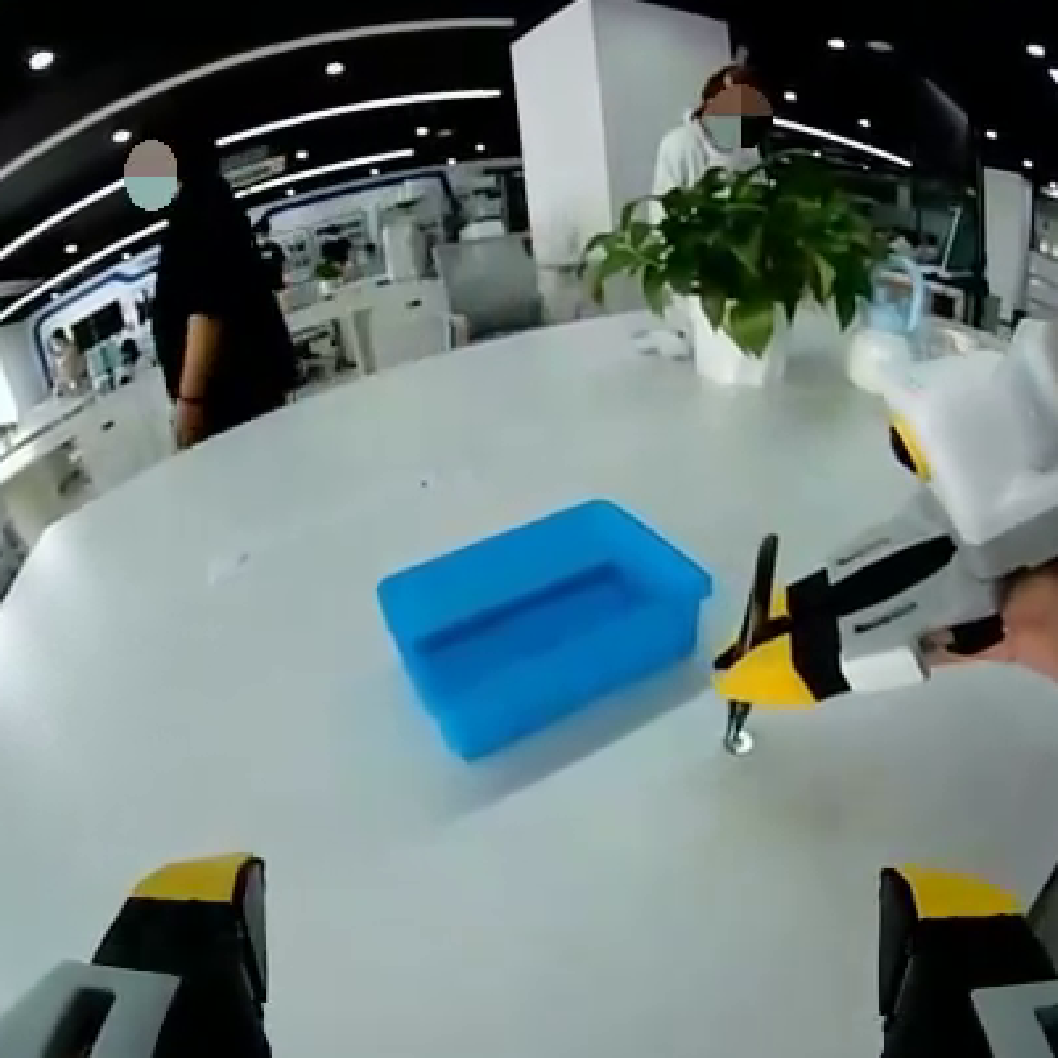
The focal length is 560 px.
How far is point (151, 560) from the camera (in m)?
0.511
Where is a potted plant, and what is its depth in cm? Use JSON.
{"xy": [753, 244], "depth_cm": 49.9}
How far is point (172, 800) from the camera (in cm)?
26.9
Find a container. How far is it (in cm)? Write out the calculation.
Pixel: (550, 613)
Opposite edges: (412, 677), (676, 551)
Apparent size = √((676 − 412)² + (677 − 551)²) = 293 px
Real size ≈ 18.3 cm
Distance = focal length × real size / apparent size = 560 × 18.3 / 293 = 35.0 cm
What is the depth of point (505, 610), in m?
0.377
